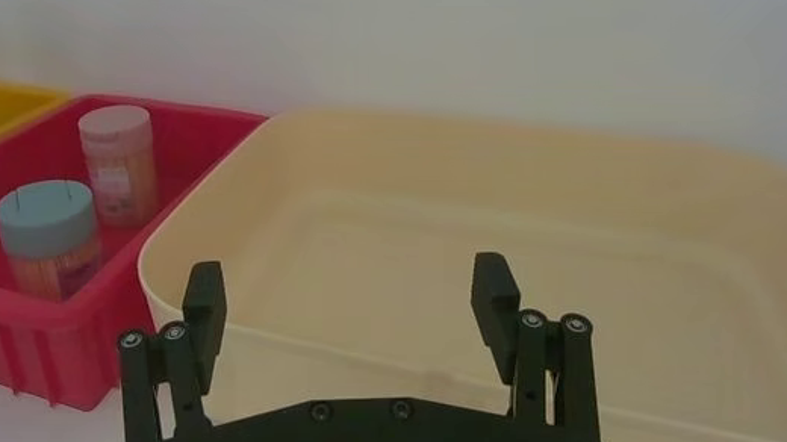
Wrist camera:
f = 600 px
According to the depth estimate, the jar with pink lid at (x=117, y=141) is 41 centimetres from the camera.
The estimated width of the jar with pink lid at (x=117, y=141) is 5 centimetres.
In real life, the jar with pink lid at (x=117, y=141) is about 9 centimetres long.
